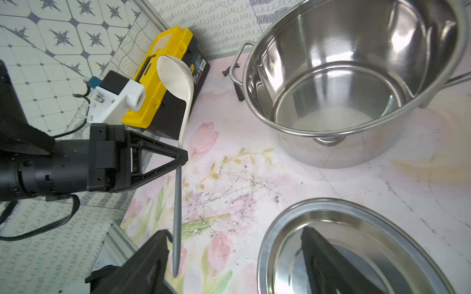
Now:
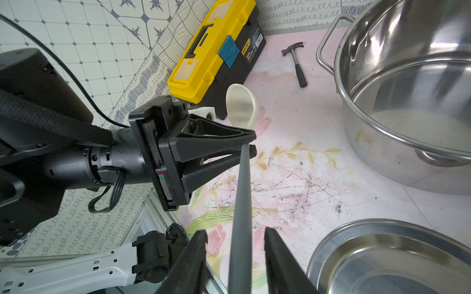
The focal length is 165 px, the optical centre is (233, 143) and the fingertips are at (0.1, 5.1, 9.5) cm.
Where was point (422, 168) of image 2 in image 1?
[324, 151]
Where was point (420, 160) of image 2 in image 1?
[320, 145]
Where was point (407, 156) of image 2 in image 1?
[311, 144]
